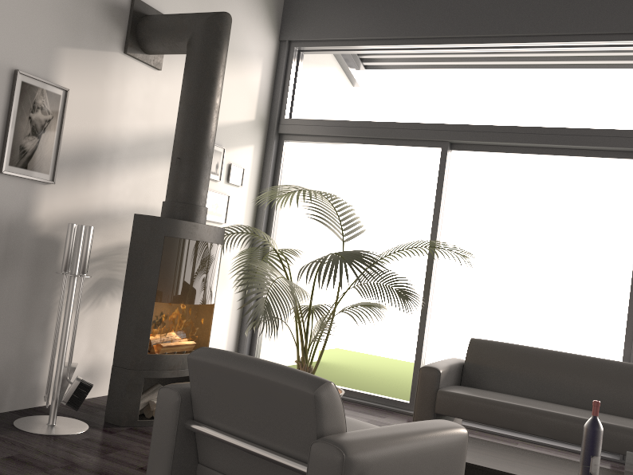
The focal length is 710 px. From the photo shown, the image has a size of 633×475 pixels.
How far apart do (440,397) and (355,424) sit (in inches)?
58.3

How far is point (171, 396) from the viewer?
2714mm

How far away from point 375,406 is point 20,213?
3195 millimetres

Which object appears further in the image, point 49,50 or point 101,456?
point 49,50

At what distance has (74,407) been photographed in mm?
3825

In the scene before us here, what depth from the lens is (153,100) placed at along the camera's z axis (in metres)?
4.92

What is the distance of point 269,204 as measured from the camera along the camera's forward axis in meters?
6.42

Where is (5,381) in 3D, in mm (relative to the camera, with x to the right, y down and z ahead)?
(-1785, 825, 4000)

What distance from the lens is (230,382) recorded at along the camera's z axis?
256 centimetres

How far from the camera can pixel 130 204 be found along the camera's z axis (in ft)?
15.8

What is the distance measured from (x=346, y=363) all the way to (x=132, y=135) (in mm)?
4352

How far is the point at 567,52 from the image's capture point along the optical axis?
7020mm

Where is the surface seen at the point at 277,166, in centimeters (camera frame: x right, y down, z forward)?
(-35, -65, 643)

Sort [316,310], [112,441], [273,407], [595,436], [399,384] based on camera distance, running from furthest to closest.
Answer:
[399,384] → [316,310] → [112,441] → [595,436] → [273,407]

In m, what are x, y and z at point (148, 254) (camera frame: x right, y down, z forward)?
(-0.98, 0.10, 4.11)

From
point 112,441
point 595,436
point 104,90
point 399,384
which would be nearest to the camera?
point 595,436

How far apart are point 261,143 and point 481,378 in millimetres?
2827

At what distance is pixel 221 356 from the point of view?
2.61 m

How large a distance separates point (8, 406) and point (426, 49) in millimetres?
4241

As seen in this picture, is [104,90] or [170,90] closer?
[104,90]

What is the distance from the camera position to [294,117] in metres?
6.56

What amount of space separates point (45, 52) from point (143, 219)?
1.11m

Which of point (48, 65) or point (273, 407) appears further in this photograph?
point (48, 65)
